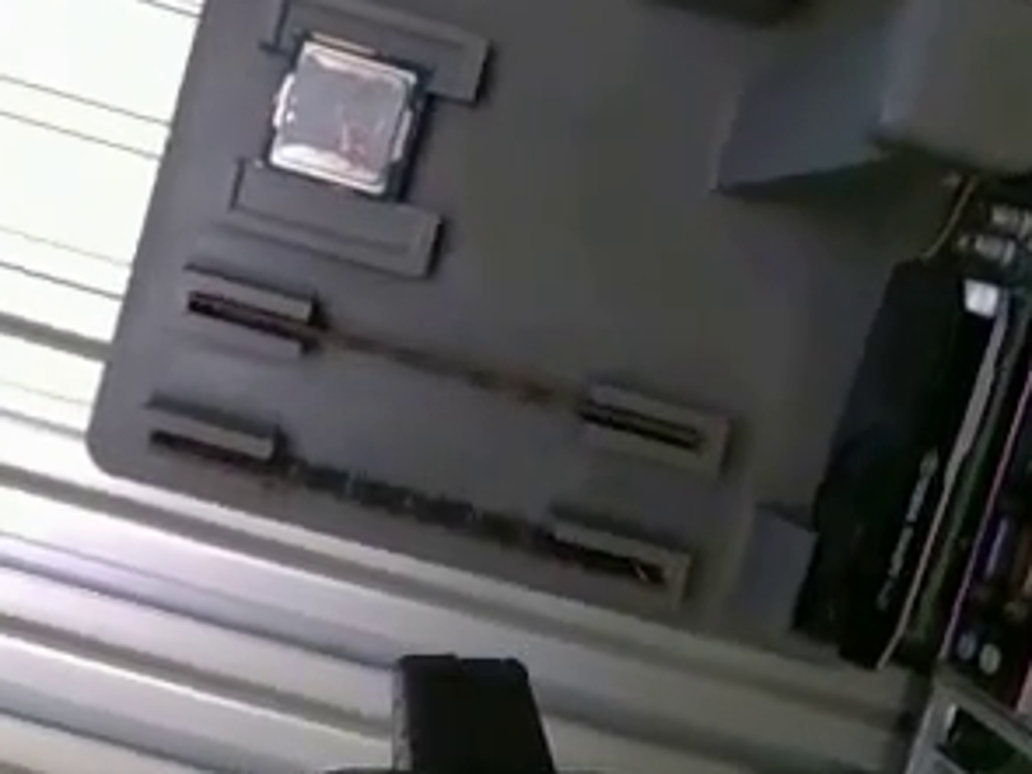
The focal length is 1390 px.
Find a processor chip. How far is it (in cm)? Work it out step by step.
Pixel: (348, 99)
Opposite edges: (277, 98), (412, 134)
Span in pixels = √((412 − 277)² + (134 − 98)²) = 140 px
Actual span ≈ 3.6 cm
Depth = focal length × actual span / span in pixels = 1390 × 3.6 / 140 = 35.7 cm
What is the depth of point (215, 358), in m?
0.364
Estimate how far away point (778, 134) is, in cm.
32.0
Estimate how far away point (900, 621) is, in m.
0.301
